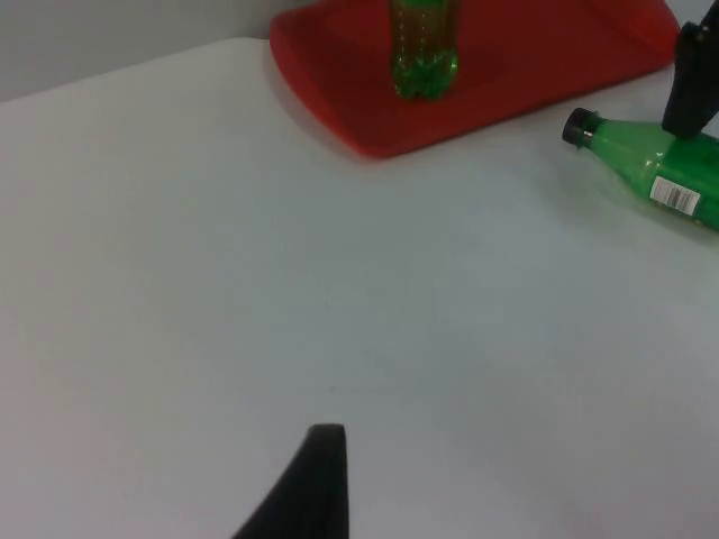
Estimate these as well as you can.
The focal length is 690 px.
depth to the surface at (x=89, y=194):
59.3 centimeters
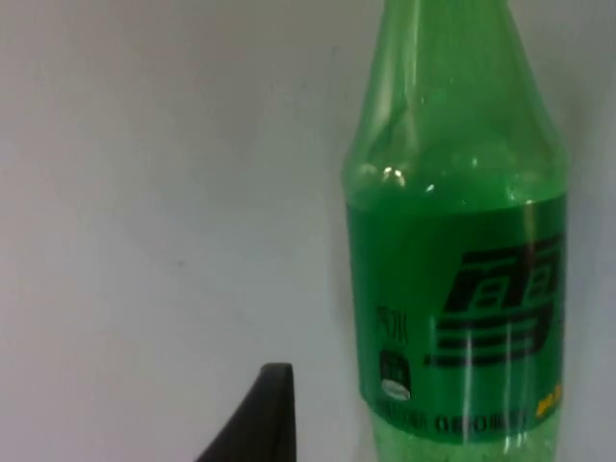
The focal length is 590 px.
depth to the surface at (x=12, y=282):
20.6 centimeters
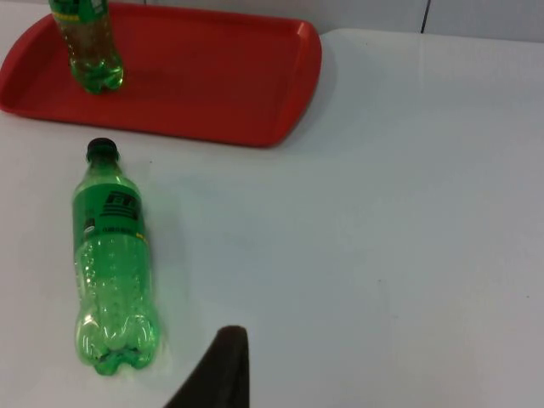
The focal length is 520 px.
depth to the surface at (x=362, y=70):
66.9 centimeters
